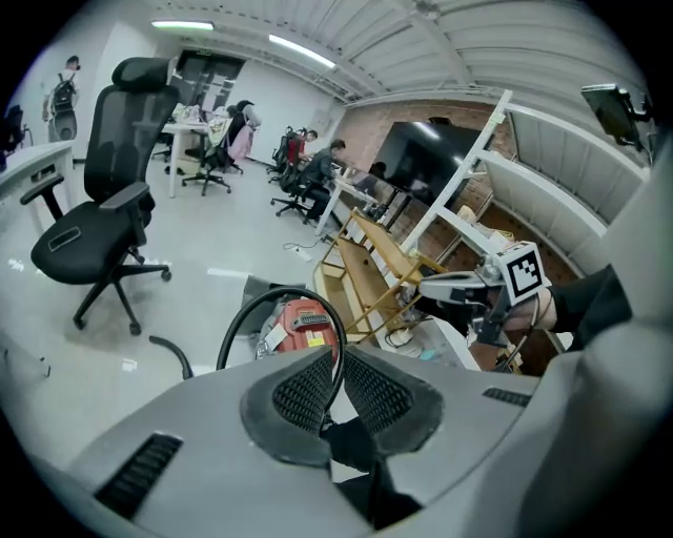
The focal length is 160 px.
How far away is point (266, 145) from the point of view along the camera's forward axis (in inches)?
140.64

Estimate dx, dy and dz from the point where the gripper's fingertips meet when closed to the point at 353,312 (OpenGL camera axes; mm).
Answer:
(115, -308, -1164)

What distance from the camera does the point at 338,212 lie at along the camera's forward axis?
9.753 ft

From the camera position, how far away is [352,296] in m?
1.354

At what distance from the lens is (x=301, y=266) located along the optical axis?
1.483 metres

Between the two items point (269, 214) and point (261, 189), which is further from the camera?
point (261, 189)

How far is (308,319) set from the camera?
0.529 meters

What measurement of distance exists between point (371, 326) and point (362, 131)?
12.003 ft

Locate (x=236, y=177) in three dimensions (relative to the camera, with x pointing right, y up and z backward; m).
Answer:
(-1.893, 1.694, -2.409)

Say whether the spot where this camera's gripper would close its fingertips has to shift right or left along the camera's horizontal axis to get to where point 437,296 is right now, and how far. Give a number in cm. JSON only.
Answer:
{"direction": "right", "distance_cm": 14.9}

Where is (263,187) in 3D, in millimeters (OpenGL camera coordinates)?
(-1379, 1488, -2582)

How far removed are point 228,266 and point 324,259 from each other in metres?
0.767

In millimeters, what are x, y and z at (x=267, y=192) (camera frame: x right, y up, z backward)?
(-1229, 1314, -2475)

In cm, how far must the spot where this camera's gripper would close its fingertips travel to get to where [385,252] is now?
70.6

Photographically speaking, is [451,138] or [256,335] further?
[451,138]

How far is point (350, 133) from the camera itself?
10.089 feet

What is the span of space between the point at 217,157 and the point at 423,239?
253.7 centimetres

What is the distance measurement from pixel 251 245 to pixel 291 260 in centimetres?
39.8

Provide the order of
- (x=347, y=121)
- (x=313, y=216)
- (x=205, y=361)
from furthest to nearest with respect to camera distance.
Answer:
1. (x=347, y=121)
2. (x=313, y=216)
3. (x=205, y=361)

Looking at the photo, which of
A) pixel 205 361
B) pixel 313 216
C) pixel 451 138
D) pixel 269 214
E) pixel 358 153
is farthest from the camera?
pixel 358 153

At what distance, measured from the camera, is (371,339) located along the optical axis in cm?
119.0

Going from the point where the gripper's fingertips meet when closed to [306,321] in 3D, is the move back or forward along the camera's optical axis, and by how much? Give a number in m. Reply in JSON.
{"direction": "forward", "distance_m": 0.413}

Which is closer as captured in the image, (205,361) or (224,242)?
(205,361)

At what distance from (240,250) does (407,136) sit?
2.008 metres

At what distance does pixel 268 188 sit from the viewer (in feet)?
8.727

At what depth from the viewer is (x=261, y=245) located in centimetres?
142.2

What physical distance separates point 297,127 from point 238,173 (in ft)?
7.905
